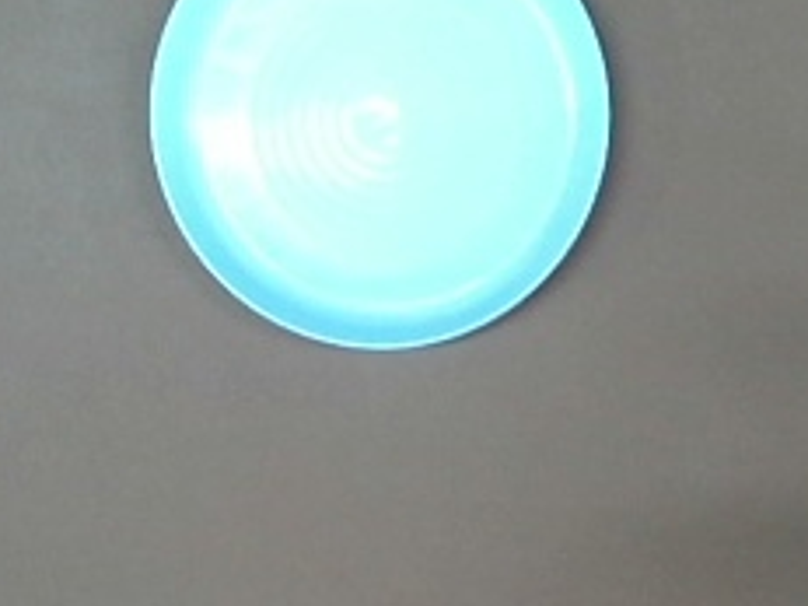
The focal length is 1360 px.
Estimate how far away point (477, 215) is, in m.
0.56
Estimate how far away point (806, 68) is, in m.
0.56
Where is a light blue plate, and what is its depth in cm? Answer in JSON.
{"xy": [383, 103], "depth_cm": 55.8}
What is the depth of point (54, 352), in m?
0.58
